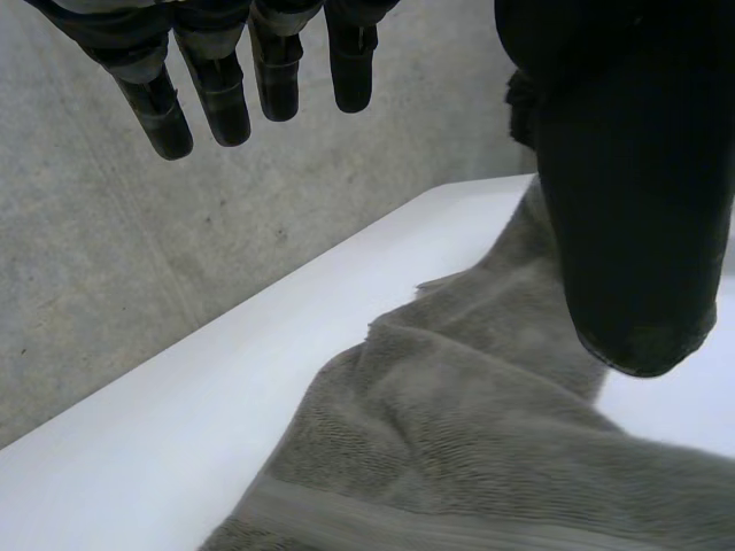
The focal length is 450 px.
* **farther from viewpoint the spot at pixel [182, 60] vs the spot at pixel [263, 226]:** The spot at pixel [263, 226]
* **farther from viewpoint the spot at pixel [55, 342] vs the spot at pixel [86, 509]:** The spot at pixel [55, 342]
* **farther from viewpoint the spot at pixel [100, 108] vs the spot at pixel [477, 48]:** The spot at pixel [477, 48]
